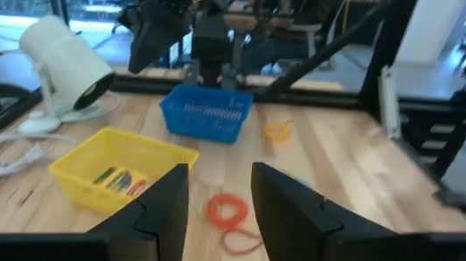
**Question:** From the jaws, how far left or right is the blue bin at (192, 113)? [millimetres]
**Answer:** It comes to 20 mm left.

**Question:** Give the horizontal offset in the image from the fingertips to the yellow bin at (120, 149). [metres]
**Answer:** From here, 0.124 m left.

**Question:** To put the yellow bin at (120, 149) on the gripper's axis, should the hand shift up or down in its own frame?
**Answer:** You'd move down.

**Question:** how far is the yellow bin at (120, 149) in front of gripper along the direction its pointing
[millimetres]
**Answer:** It's 285 mm.

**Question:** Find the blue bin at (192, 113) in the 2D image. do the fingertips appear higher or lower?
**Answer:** In the 2D image, the fingertips appear lower than the blue bin at (192, 113).

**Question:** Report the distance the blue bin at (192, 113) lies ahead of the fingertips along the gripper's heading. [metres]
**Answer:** About 0.367 m, forward only.

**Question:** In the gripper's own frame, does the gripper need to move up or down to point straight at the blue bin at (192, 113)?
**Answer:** You'd move down.

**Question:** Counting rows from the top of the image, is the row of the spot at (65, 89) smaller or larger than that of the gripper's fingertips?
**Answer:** The row number is smaller for the spot at (65, 89).

